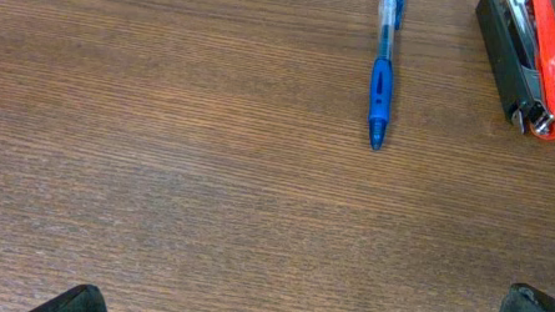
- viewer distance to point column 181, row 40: 251 mm
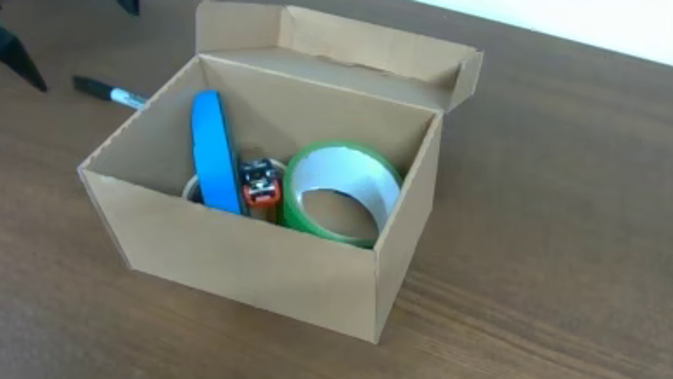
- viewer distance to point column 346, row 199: 452 mm
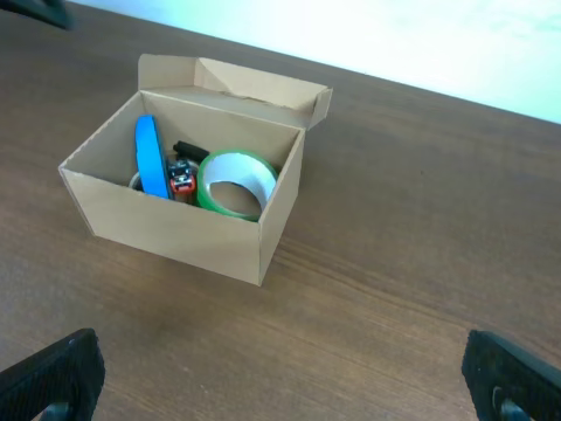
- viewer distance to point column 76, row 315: 356 mm
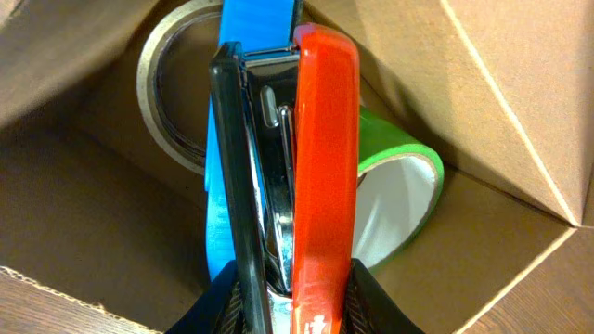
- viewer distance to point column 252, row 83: 67 mm
